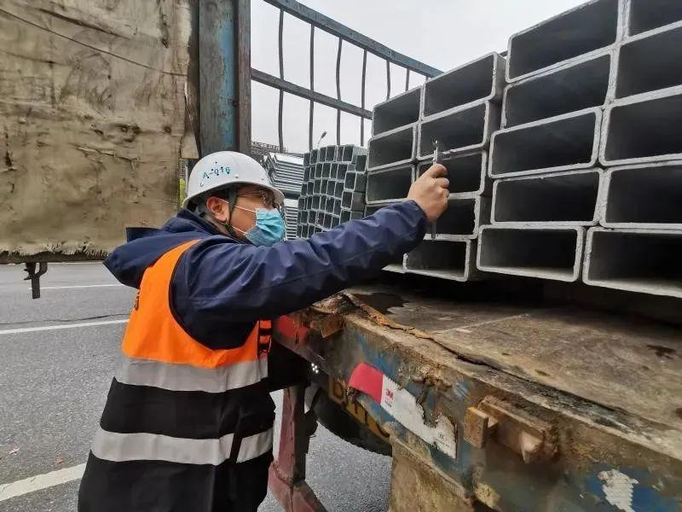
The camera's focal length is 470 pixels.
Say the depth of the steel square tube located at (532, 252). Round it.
103 centimetres
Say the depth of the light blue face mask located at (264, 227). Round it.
110 centimetres
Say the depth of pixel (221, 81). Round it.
139 centimetres
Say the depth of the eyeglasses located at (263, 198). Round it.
116 centimetres
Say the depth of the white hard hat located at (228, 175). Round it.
111 centimetres
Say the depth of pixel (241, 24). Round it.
141 centimetres
